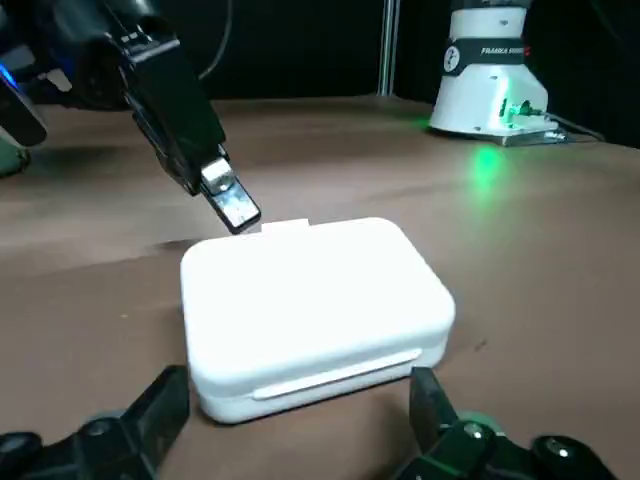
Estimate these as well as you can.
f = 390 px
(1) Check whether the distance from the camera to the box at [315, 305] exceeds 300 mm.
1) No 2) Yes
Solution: 1)
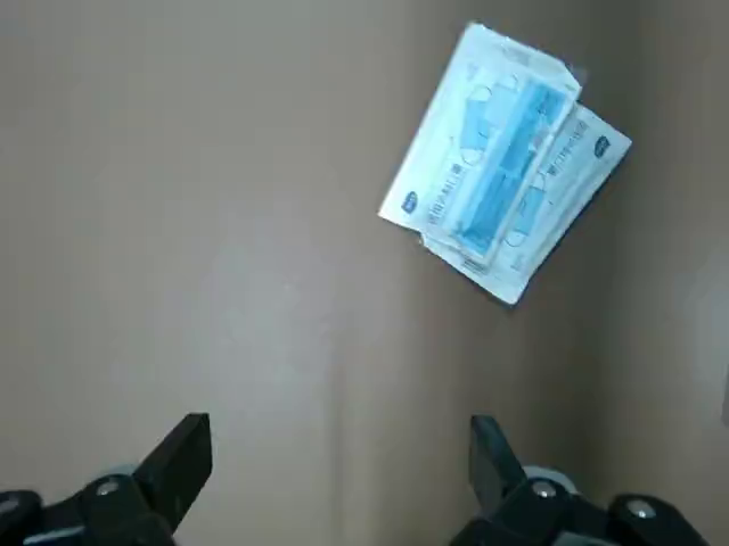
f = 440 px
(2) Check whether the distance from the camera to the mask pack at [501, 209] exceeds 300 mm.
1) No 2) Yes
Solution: 2)
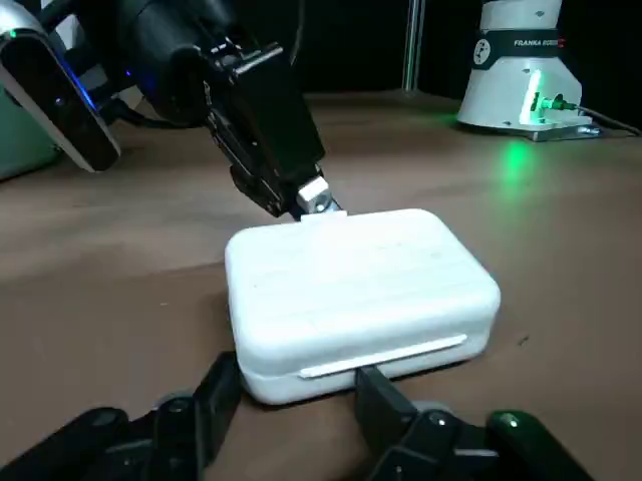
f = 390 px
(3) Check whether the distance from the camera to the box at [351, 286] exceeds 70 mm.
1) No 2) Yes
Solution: 2)
